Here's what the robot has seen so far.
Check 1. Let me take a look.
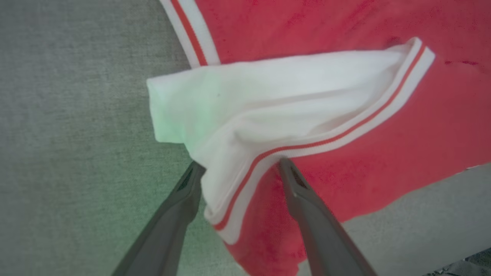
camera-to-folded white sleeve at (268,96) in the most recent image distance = 9 cm
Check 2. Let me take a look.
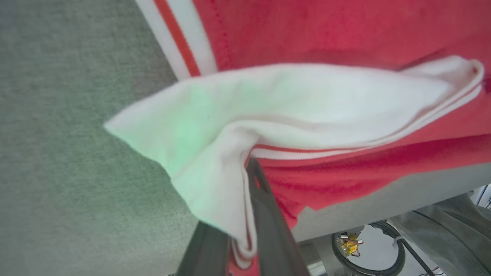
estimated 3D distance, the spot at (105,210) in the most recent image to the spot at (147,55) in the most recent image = 9 cm
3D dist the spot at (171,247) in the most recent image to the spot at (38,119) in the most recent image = 11 cm
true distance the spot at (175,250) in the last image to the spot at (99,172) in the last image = 8 cm
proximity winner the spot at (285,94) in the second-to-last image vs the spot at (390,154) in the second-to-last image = the spot at (285,94) in the second-to-last image
